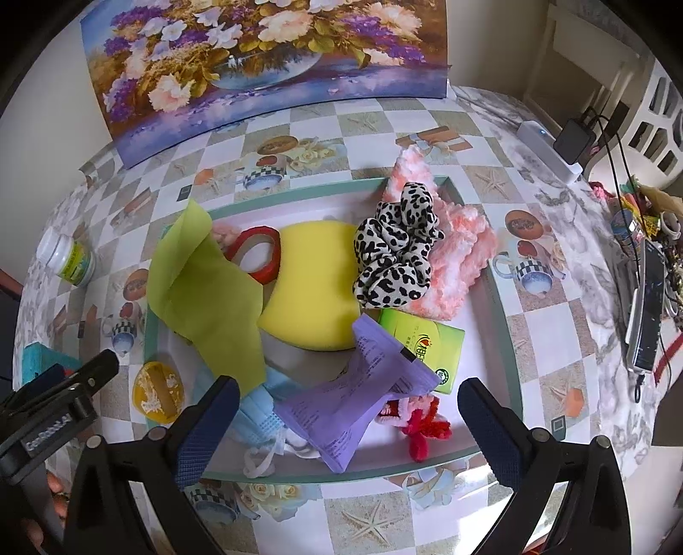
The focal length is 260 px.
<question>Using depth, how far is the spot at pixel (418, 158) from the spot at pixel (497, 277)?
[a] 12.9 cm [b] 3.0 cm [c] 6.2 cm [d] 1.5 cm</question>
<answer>a</answer>
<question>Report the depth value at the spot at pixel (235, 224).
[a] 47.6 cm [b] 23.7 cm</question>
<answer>b</answer>
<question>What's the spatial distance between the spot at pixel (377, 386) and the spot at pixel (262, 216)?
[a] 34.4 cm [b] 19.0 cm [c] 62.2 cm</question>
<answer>b</answer>
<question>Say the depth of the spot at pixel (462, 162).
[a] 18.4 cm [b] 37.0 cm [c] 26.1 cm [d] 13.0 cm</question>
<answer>c</answer>
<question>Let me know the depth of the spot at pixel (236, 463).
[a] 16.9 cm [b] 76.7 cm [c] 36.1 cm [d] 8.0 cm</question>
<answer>a</answer>
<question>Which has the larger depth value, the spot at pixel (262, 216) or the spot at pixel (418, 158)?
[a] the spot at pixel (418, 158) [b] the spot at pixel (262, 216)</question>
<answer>b</answer>
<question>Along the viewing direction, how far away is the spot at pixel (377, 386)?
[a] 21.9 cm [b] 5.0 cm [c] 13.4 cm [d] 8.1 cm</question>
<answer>c</answer>
